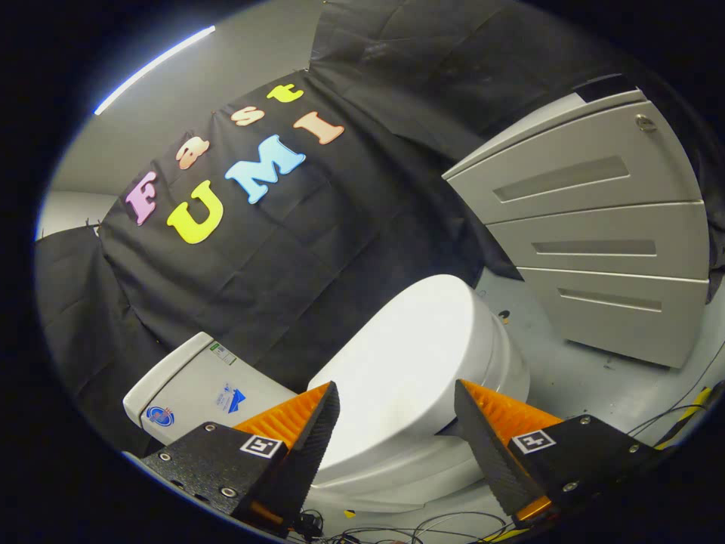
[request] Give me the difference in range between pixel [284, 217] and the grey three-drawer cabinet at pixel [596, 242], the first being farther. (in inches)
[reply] 30.7in.
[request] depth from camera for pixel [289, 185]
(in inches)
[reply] 39.3in.
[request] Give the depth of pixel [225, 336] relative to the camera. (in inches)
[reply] 35.9in.
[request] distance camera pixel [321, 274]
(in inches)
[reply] 39.5in.
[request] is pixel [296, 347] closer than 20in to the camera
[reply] No.
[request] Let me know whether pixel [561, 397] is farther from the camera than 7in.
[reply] Yes.
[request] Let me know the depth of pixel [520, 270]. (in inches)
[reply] 16.3in.
